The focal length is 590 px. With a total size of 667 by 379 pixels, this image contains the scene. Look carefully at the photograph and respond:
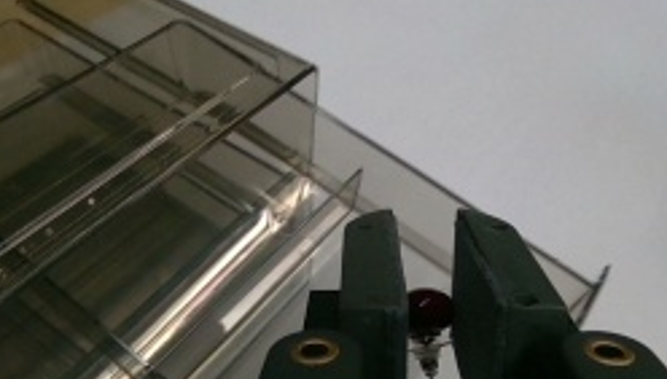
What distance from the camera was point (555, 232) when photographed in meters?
0.261

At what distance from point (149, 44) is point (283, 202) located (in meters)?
0.066

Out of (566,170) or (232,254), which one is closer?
(232,254)

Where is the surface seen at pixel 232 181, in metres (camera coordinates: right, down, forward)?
(-0.027, -0.002, 0.159)

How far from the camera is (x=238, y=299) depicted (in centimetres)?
19.1

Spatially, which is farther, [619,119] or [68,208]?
[619,119]

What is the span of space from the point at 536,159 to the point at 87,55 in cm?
20.8

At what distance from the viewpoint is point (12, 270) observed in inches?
4.47

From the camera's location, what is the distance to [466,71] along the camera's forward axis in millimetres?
338

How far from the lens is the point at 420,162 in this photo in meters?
0.287

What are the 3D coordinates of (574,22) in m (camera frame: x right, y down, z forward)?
(0.158, -0.109, 0.378)

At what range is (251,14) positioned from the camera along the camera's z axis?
36.3 centimetres

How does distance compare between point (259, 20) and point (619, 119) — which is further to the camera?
point (259, 20)

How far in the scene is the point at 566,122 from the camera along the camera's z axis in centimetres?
31.3

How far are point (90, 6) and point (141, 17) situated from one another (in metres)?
0.027

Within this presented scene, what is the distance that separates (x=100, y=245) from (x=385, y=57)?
24.2cm

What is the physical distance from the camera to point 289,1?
374 millimetres
